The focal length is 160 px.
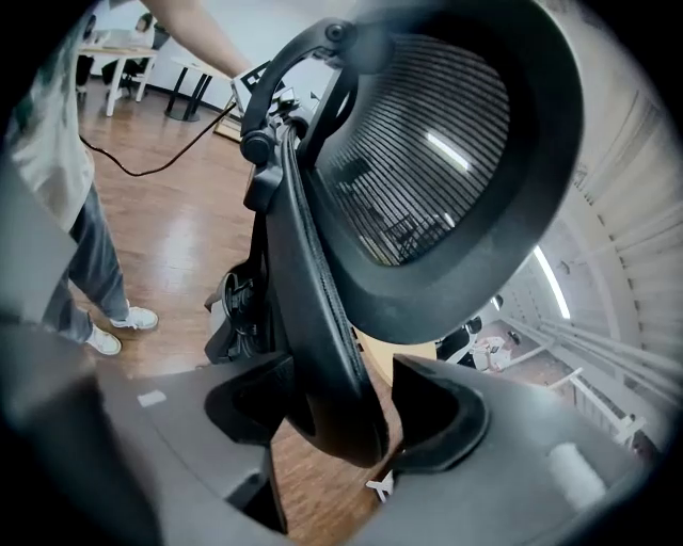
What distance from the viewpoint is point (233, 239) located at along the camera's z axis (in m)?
1.20

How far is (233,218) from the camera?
127.7cm

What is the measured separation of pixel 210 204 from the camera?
114.1 centimetres

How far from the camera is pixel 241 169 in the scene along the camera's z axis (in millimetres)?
1630

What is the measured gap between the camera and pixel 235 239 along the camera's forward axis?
1215mm

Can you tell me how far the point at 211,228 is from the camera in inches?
42.32

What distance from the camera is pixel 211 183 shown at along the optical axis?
1217mm

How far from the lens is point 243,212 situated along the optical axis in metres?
1.40

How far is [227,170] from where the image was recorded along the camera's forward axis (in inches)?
57.10
